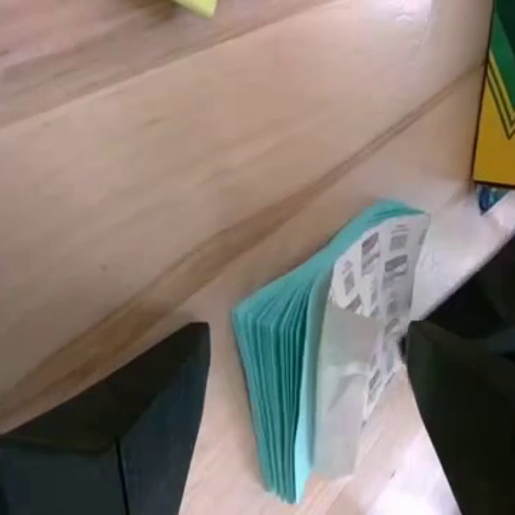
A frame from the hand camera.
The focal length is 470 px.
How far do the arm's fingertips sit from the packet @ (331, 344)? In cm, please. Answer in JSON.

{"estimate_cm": 2}

